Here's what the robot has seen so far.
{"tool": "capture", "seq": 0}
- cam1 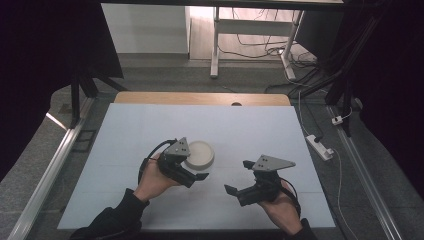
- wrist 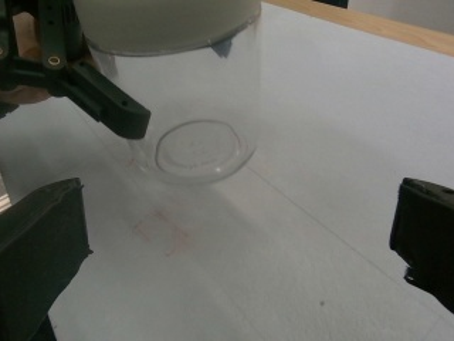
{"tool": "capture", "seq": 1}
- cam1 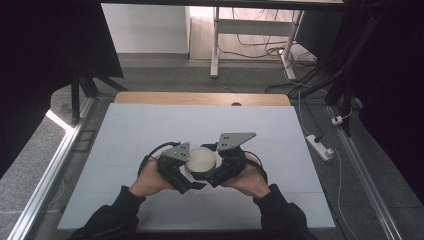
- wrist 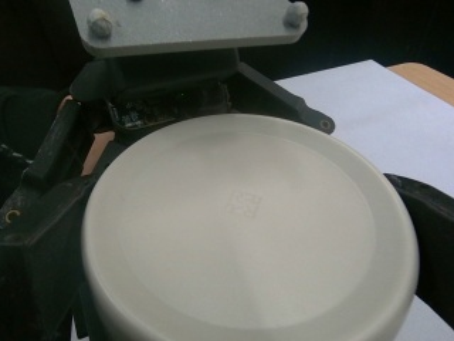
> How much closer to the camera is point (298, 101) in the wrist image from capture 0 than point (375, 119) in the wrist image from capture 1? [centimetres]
6.8 cm
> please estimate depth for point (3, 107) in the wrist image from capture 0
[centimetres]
24.5 cm
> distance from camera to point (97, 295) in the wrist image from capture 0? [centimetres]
22.3 cm
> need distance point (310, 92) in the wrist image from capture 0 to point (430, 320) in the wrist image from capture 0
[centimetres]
25.4 cm
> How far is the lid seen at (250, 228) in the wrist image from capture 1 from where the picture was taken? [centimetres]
7.1 cm
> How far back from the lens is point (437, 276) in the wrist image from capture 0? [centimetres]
7.7 cm
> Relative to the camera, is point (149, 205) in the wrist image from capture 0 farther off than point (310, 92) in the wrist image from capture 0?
No
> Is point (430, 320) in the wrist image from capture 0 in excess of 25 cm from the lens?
No
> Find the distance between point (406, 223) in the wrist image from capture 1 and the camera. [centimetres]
7.3 cm
